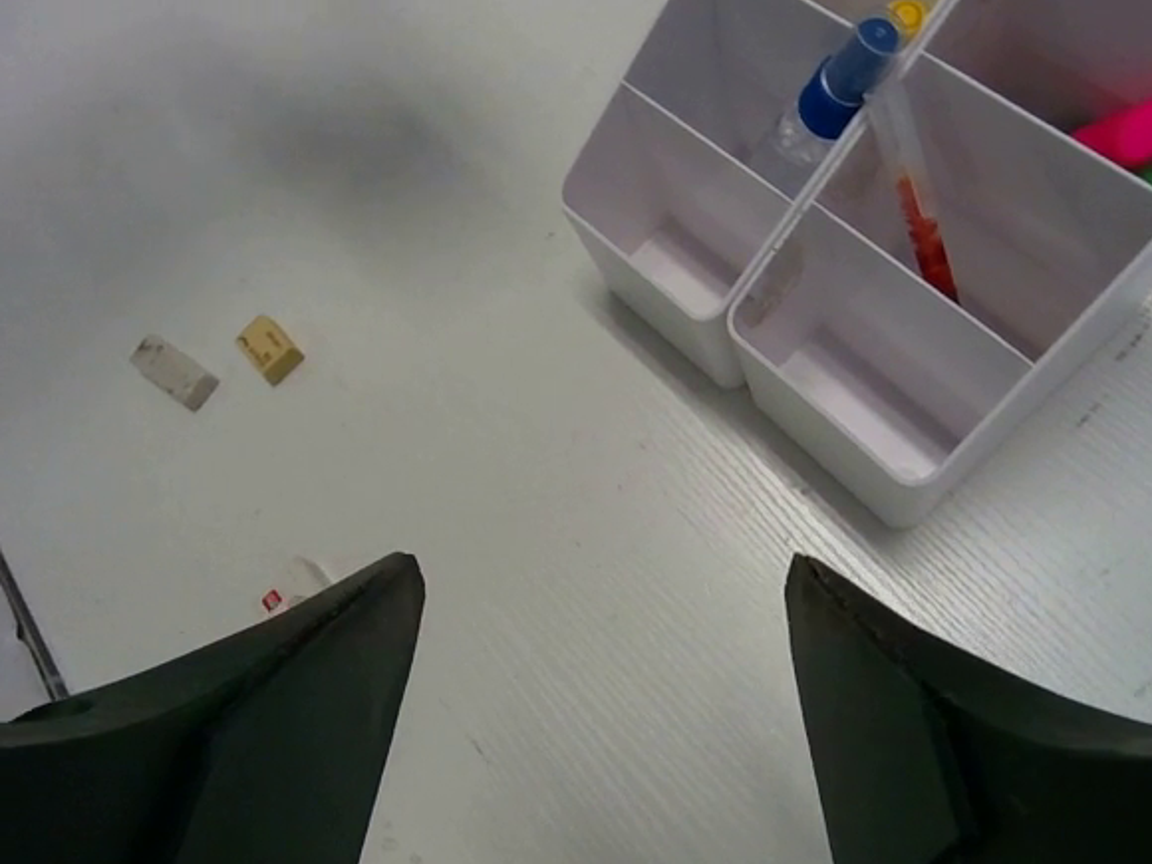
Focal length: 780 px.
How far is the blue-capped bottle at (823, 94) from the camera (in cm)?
27.4
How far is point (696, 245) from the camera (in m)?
0.372
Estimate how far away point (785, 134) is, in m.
0.284
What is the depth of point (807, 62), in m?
0.283
